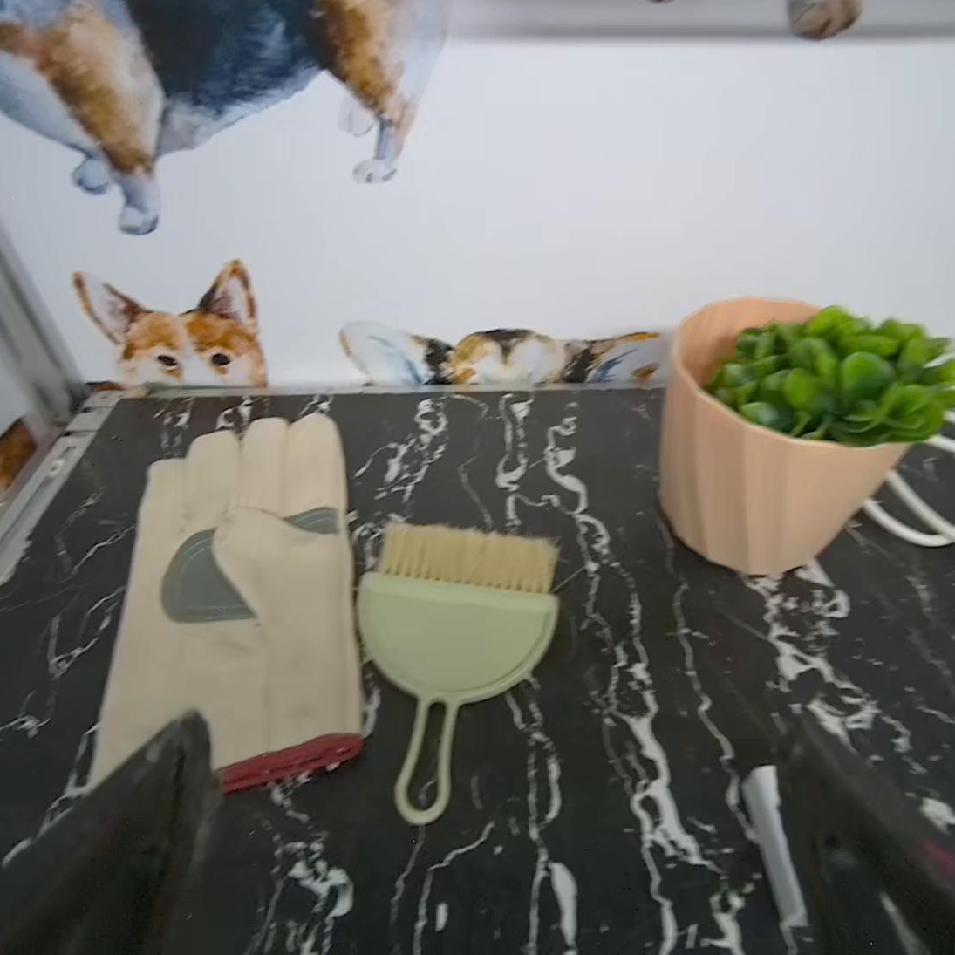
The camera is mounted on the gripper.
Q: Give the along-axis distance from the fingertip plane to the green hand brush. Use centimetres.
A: Approx. 18.6 cm
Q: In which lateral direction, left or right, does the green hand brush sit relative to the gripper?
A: Left
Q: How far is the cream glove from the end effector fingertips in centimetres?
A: Approx. 29.9 cm
